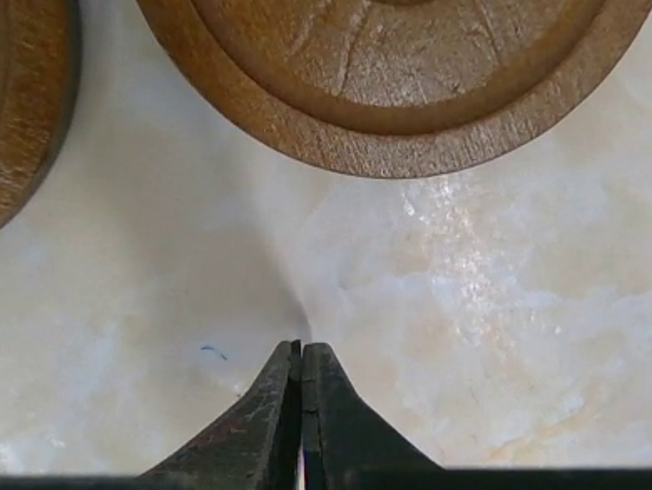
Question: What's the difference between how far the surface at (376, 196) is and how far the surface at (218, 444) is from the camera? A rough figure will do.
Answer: 62 mm.

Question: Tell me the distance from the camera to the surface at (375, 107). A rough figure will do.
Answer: 135 mm.

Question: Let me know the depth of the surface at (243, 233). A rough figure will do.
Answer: 148 mm.

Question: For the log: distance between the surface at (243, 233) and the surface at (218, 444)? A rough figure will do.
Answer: 67 mm.

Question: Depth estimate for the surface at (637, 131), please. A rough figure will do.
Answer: 152 mm.

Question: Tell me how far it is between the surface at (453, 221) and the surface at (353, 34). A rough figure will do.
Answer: 49 mm.

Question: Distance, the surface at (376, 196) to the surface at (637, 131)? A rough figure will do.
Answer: 62 mm.

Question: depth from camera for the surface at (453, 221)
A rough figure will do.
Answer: 153 mm.

